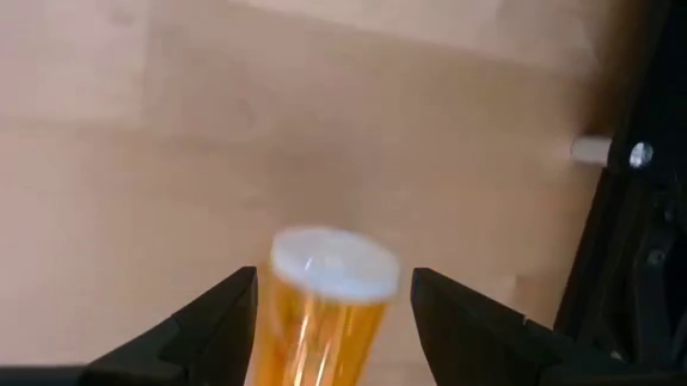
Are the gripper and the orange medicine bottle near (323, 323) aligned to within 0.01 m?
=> No
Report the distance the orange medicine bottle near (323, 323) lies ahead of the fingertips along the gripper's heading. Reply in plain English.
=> Only counting the approach direction, the orange medicine bottle near (323, 323) is forward of the fingertip plane by 9 mm.
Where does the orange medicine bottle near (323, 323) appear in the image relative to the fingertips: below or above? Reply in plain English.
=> The orange medicine bottle near (323, 323) appears below the fingertips in the image.
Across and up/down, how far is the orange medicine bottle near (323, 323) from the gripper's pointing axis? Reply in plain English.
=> The alignment correction needed for the orange medicine bottle near (323, 323) in gripper coordinates is 4 mm to the left and 20 mm down.
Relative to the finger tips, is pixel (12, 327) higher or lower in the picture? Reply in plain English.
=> In the picture, pixel (12, 327) appears lower than the finger tips.
